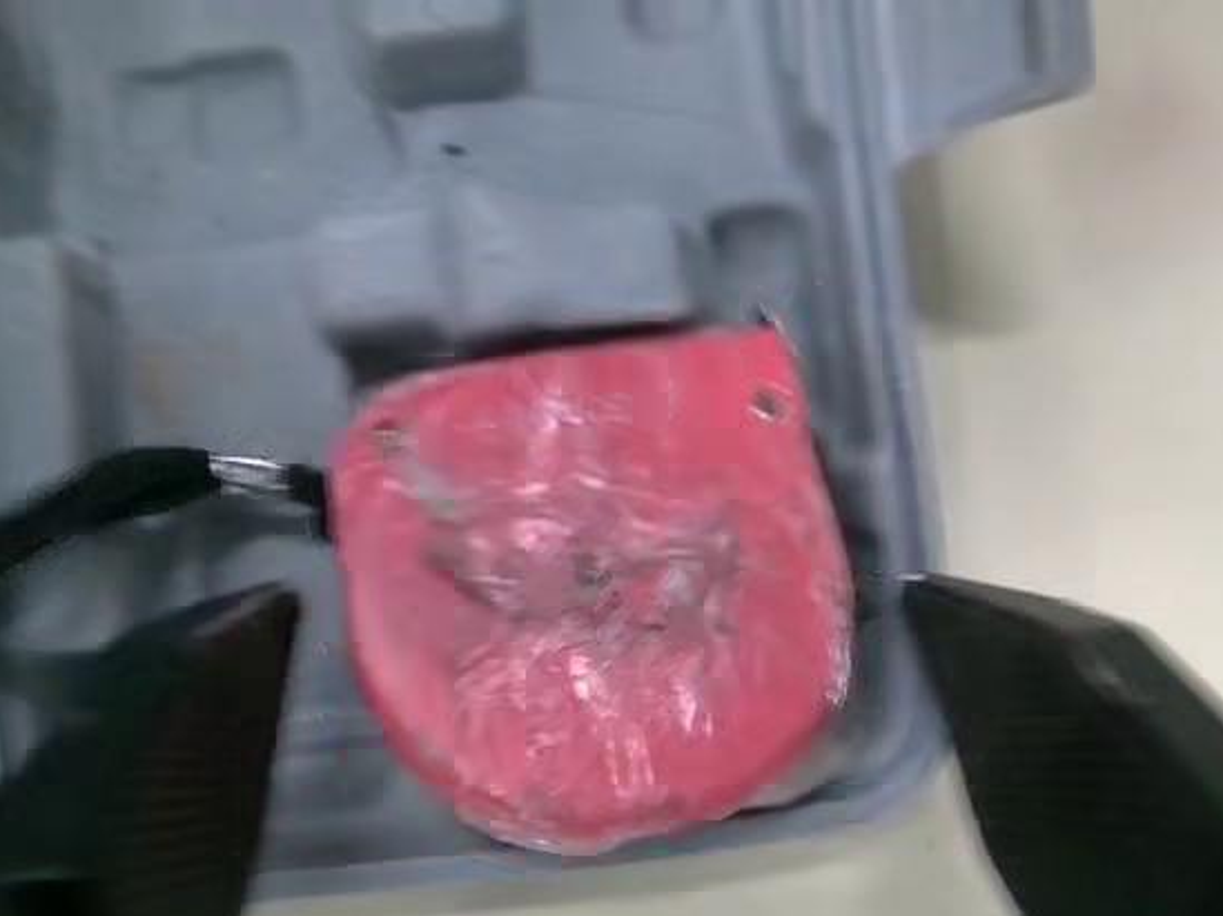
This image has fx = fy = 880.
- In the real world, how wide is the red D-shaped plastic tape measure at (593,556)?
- Measured across, the red D-shaped plastic tape measure at (593,556) comes to 5.5 centimetres.
